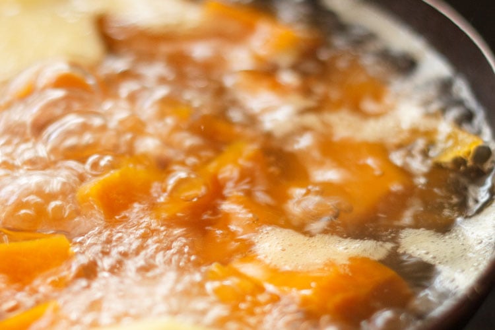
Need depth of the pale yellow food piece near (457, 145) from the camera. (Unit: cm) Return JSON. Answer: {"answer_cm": 30}
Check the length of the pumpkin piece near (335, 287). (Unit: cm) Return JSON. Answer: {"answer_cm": 5}
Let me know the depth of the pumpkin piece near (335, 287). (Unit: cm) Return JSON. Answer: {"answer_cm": 25}
